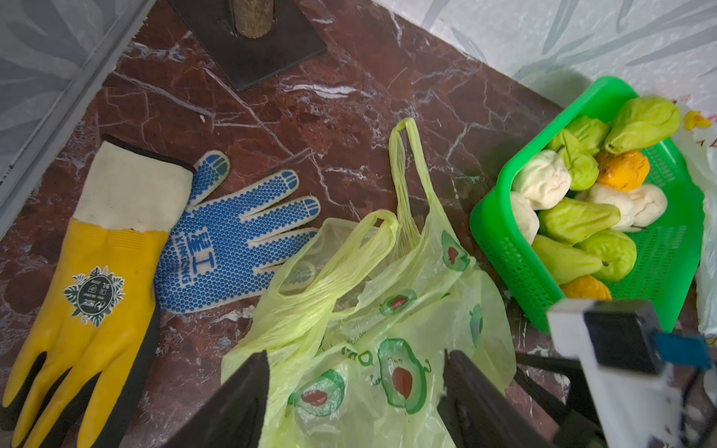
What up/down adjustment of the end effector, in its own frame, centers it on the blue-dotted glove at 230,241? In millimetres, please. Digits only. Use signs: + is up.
-47
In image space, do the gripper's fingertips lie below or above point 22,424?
above
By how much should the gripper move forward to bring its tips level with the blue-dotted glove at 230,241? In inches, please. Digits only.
6.4
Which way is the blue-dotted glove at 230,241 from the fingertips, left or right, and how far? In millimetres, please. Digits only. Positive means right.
-132
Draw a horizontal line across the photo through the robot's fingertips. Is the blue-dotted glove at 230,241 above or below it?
above
